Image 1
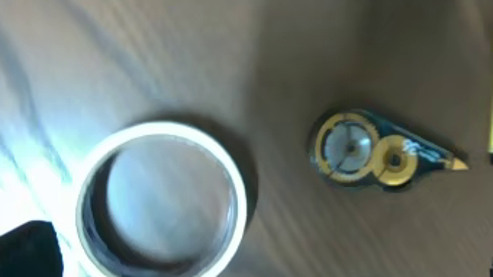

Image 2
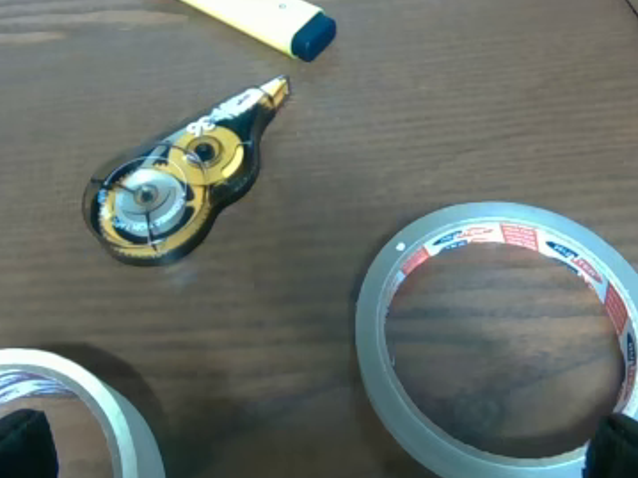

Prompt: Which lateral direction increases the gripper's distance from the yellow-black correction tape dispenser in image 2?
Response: right

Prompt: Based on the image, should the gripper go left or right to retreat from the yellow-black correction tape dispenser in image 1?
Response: left

